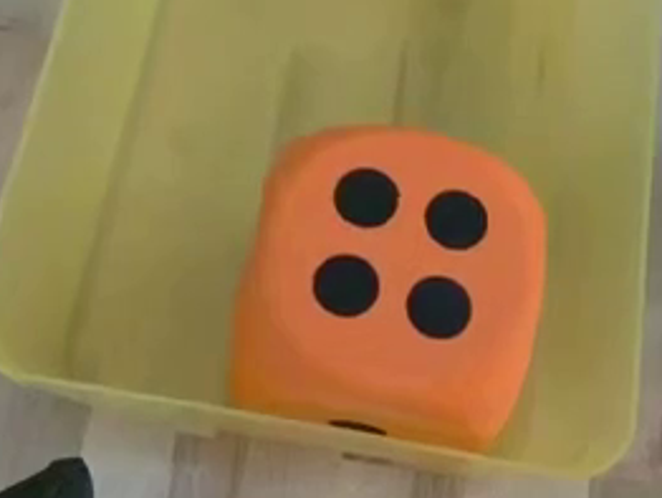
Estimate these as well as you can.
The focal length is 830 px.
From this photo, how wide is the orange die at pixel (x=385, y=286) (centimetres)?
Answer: About 7.8 centimetres
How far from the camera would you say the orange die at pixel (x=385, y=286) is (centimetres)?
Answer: About 21.7 centimetres
